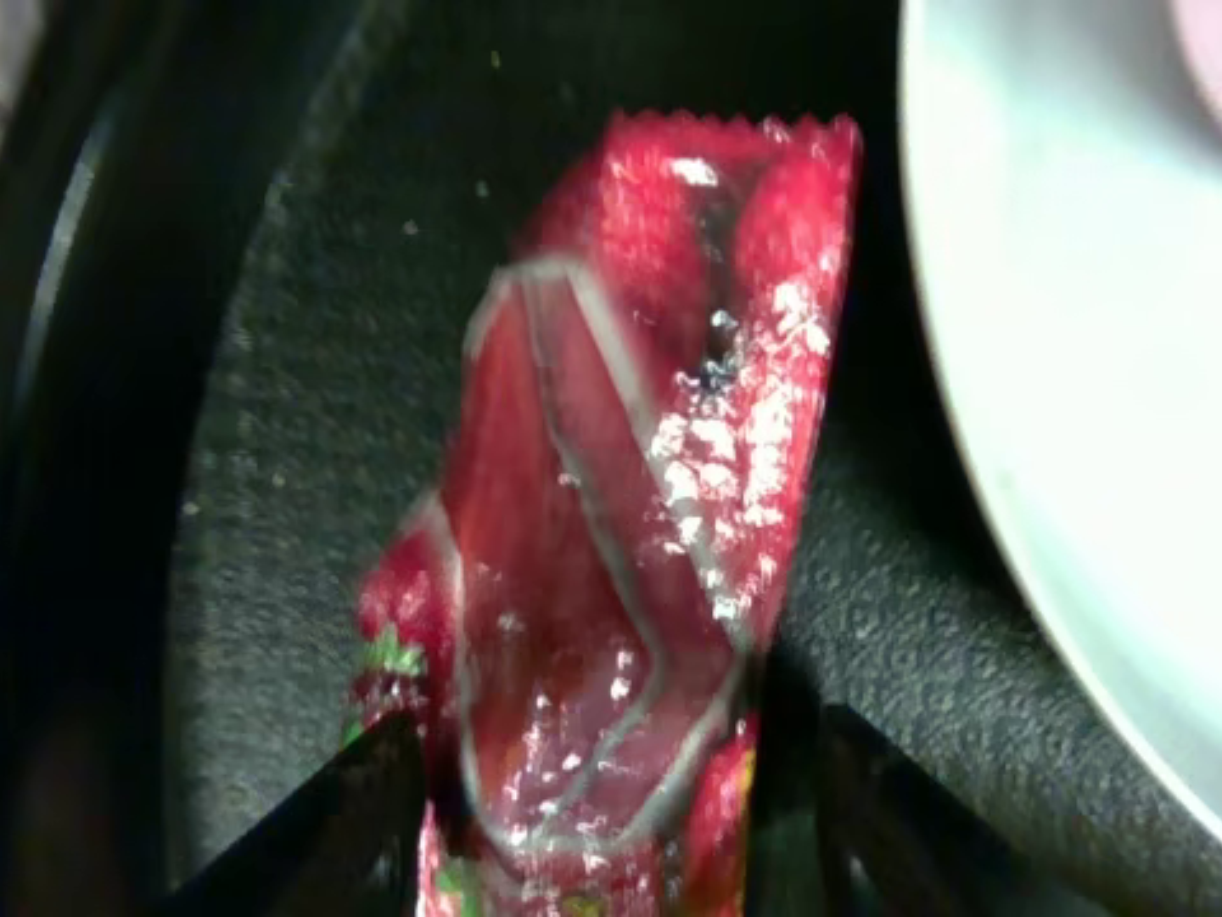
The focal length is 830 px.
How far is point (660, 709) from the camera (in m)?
0.078
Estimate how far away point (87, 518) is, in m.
0.089
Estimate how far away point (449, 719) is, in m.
0.081
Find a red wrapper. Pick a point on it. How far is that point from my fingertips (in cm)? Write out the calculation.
Where the fingertips would meet: pixel (617, 752), depth ~ 9.5 cm
Red wrapper: pixel (568, 602), depth ~ 7.7 cm
Ahead = object depth - fingertip depth = 7.7 - 9.5 = -1.8 cm
Right of the fingertips ~ -0.4 cm
Down from the fingertips ~ -2.0 cm
Straight-line distance = sqrt(ahead**2 + right**2 + down**2) = sqrt((-1.8)**2 + (-0.4)**2 + (-2.0)**2) = 2.7 cm
